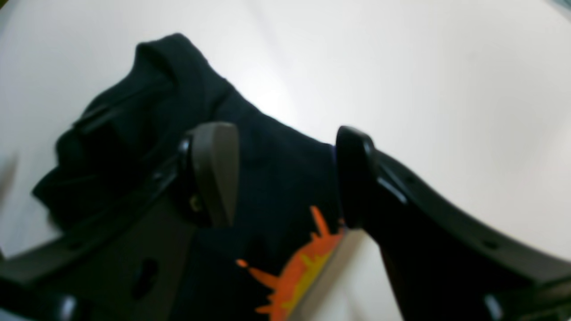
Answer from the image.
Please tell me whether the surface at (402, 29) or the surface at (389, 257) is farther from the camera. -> the surface at (402, 29)
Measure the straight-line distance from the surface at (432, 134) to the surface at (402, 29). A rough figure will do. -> about 141 millimeters
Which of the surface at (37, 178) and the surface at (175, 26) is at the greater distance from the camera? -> the surface at (175, 26)
